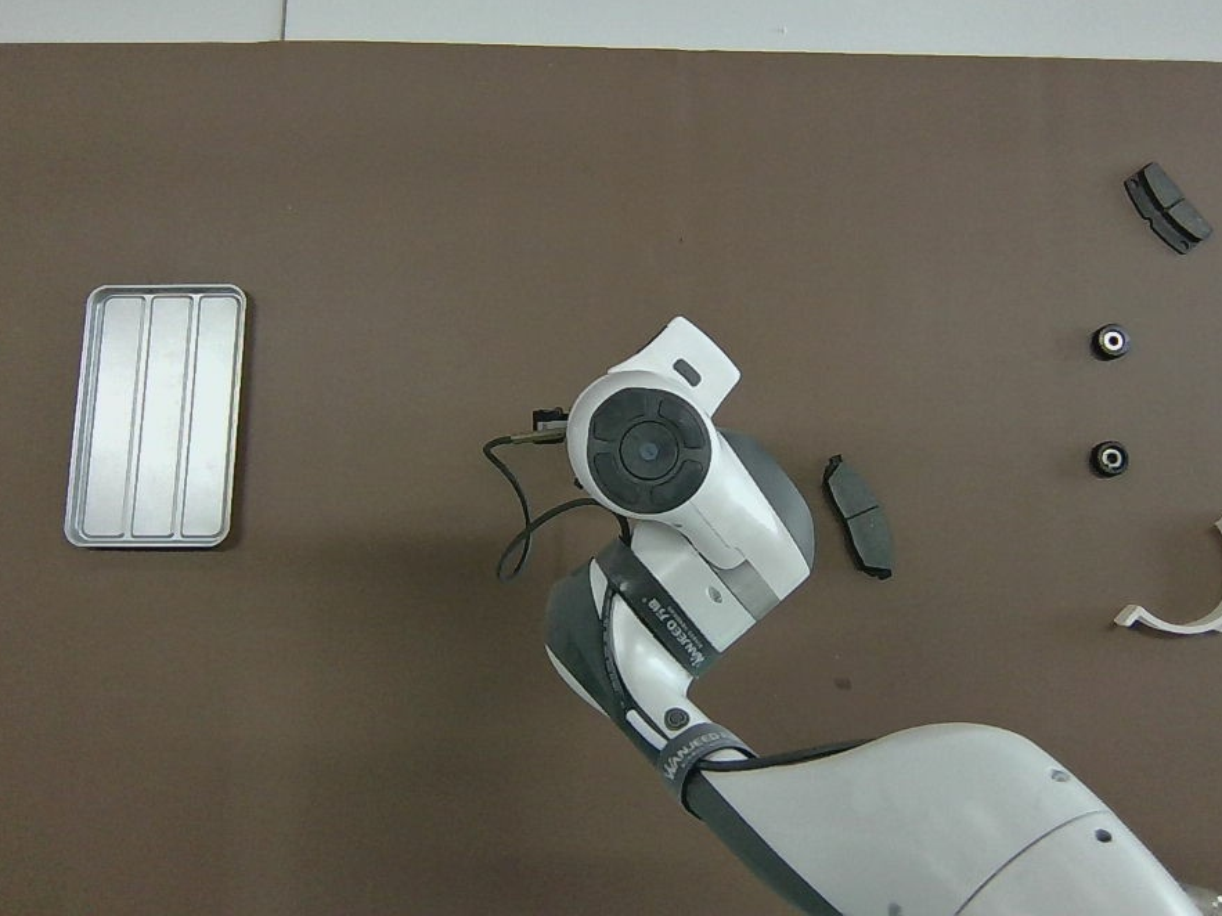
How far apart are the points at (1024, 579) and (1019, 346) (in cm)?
21.6
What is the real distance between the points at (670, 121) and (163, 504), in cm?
59.0
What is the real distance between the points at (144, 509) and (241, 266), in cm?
23.9
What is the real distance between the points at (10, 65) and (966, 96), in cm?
93.5
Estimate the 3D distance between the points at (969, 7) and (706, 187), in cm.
32.3
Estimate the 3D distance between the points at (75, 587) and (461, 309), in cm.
42.4
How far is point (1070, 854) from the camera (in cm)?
38.5
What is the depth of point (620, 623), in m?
0.56
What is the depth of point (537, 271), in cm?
89.7
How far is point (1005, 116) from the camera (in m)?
0.93
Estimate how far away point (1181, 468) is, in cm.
88.4
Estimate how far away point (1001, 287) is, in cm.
89.8
